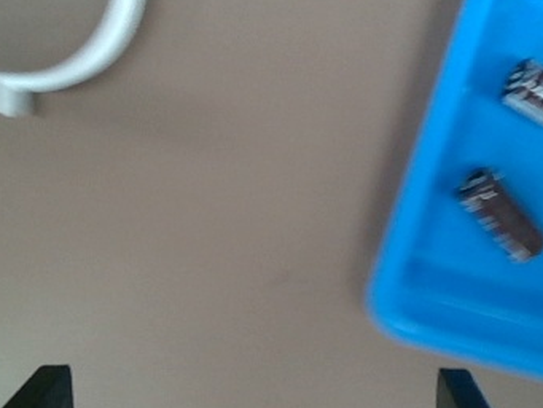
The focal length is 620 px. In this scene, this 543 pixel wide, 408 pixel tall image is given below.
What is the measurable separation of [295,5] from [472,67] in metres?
0.12

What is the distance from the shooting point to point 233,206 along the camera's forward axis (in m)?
0.44

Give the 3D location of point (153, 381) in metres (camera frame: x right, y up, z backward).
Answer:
(-0.095, -0.143, -0.510)

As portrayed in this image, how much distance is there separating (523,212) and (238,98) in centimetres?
19.7

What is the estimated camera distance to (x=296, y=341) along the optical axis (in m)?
0.48

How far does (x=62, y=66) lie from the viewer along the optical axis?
38.9 cm

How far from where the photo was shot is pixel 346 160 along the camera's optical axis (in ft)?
1.35

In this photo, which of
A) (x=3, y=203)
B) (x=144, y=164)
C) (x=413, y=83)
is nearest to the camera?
(x=413, y=83)

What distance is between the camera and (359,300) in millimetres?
455

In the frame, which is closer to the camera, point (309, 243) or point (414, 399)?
point (309, 243)

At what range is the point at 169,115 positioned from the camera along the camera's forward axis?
41.6 cm

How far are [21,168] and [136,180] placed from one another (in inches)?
3.34

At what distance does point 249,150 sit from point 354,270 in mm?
115

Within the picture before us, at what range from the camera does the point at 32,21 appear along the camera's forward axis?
401 millimetres

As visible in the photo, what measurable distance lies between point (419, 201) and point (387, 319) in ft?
0.30

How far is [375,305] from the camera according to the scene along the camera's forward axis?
0.42 meters

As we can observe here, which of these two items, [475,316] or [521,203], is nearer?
[521,203]

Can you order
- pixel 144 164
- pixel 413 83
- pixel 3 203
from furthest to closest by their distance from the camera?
1. pixel 3 203
2. pixel 144 164
3. pixel 413 83

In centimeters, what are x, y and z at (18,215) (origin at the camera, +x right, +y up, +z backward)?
(-18.7, -0.8, -46.4)

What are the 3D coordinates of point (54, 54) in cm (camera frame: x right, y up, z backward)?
(-14.4, 9.9, -40.9)

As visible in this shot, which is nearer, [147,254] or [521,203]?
[521,203]

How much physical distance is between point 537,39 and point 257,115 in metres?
0.18

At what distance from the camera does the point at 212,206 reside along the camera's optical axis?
1.441 feet
